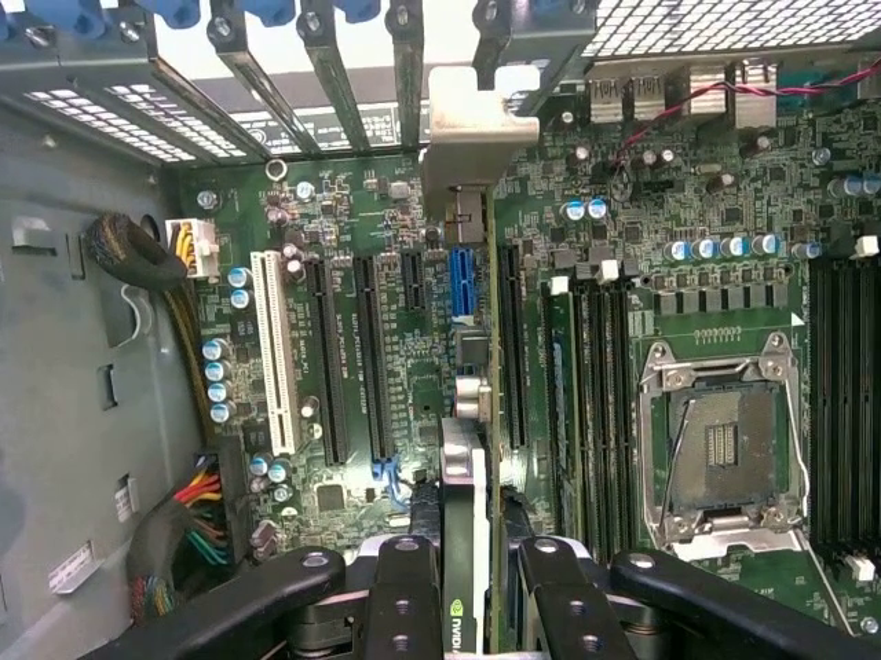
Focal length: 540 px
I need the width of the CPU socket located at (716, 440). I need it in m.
approximately 0.075 m
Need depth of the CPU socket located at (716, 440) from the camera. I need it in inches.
approximately 9.9 in
